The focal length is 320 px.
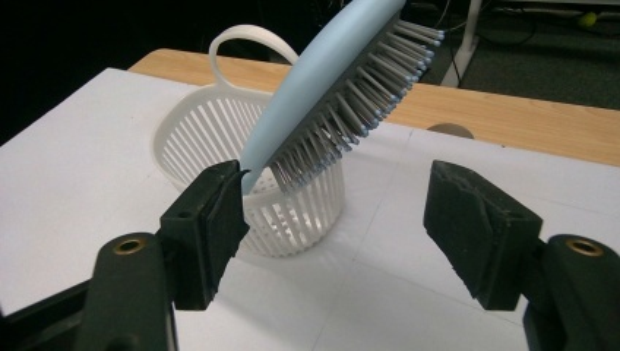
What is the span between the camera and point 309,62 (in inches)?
4.36

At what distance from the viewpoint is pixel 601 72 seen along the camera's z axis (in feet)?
4.103

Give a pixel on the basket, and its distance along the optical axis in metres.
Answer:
(221,139), 0.285 metres

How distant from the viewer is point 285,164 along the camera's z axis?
0.520 ft

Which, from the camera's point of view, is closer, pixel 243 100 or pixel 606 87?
pixel 243 100

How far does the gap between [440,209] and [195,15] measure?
60.53 inches

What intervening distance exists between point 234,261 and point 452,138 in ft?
0.740

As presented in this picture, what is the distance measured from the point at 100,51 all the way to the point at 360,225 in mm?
1294

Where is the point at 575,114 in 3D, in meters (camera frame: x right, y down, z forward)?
(0.265, -0.060, 0.314)

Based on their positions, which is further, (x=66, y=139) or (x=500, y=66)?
(x=500, y=66)

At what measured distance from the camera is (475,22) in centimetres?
132.7

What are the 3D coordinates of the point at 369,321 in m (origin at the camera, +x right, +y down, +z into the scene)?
(0.040, 0.098, 0.212)

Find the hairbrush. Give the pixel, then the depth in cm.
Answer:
(344,81), 11.5 cm

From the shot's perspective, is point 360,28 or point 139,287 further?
point 360,28

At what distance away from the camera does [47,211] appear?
33.8 cm

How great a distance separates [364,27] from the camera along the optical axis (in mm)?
103

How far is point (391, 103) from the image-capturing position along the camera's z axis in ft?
0.390

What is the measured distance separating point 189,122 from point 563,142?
1.116ft

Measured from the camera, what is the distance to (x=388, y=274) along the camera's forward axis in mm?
229
